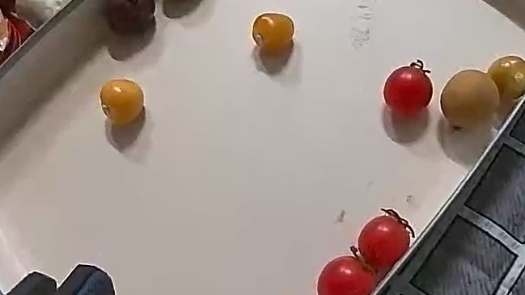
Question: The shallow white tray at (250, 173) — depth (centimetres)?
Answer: Approx. 22.2 centimetres.

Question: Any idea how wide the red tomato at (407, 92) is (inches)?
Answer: Approx. 0.9 inches.

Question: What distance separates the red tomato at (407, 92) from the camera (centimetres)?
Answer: Approx. 22.0 centimetres.

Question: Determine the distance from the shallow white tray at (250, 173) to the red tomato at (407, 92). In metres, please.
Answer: Approx. 0.079 metres.

